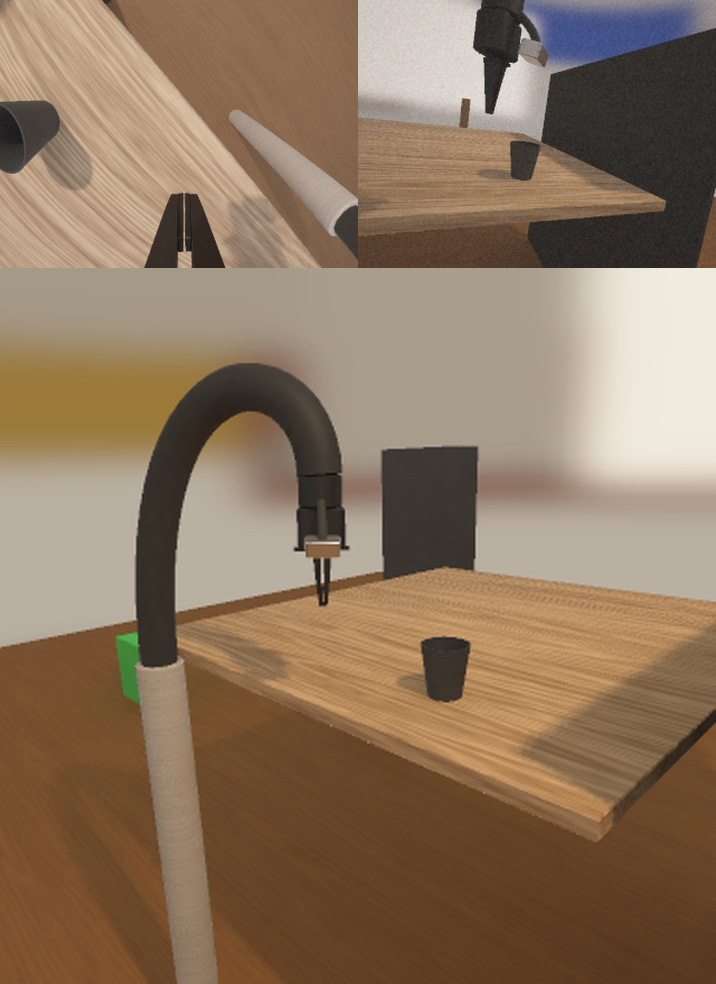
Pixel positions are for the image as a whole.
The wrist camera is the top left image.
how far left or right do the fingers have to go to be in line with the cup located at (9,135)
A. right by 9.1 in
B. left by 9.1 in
B.
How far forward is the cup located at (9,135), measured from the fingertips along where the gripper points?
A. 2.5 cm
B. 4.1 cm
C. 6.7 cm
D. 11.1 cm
D.
